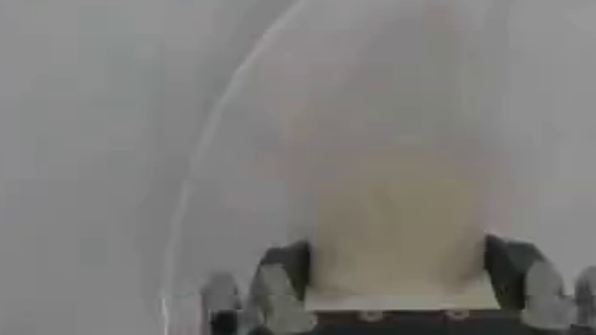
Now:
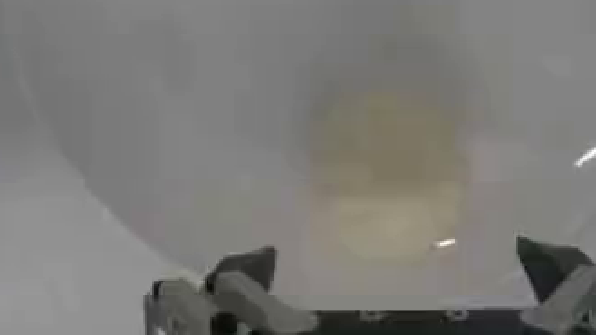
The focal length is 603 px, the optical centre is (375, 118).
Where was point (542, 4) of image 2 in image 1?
out of view
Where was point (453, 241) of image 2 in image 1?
out of view
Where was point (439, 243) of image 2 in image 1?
out of view
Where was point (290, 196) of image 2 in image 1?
out of view
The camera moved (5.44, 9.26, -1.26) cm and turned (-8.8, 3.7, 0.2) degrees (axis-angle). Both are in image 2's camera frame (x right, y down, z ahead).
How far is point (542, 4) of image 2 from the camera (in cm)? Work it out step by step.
Match in image 1: out of view, so can't triangulate
Depth by eye ≈ 31.3 cm
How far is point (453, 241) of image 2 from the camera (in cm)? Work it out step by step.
Match in image 1: out of view, so can't triangulate
Depth by eye ≈ 31.8 cm
